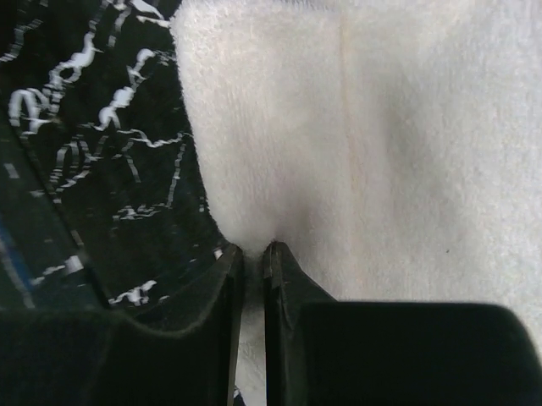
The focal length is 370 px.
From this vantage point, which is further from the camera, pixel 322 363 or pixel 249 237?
pixel 249 237

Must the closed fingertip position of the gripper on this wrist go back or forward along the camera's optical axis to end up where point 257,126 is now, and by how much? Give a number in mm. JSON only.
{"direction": "back", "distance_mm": 23}

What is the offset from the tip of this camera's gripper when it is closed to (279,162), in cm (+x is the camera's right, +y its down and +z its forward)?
(0.9, -3.3, -1.9)

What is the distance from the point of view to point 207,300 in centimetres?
8.4

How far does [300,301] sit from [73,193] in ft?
0.65

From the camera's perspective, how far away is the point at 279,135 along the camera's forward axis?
128 millimetres

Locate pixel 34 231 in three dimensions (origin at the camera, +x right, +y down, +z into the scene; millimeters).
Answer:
(-166, 20, 257)

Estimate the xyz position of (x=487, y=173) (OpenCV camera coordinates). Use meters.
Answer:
(0.071, -0.010, 0.119)

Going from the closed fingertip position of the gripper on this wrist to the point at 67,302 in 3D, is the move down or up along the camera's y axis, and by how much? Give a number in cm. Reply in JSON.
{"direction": "down", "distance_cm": 5.2}

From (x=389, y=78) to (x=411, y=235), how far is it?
2.24 inches

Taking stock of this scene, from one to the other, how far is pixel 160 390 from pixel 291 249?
9.6 centimetres

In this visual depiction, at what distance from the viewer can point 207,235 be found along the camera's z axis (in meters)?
0.19

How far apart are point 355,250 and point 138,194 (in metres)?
0.13

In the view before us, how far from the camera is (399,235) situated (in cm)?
13.7

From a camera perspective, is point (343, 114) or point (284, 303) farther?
point (343, 114)

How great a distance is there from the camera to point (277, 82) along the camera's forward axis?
4.86 inches

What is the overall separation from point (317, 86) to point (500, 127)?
0.197 ft

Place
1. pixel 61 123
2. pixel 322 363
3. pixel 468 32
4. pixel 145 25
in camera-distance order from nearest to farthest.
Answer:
1. pixel 322 363
2. pixel 468 32
3. pixel 145 25
4. pixel 61 123

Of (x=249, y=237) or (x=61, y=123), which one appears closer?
(x=249, y=237)

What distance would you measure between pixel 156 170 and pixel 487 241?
157 millimetres

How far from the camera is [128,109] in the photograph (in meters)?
0.20

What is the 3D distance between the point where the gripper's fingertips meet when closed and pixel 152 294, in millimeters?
103

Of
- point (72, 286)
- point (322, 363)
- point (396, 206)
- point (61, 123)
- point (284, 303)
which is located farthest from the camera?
point (72, 286)

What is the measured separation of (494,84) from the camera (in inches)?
4.40

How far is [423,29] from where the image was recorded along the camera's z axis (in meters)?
0.12

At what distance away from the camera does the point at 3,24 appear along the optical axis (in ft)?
0.73

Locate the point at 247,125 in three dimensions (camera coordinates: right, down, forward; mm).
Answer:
(-8, -26, 126)
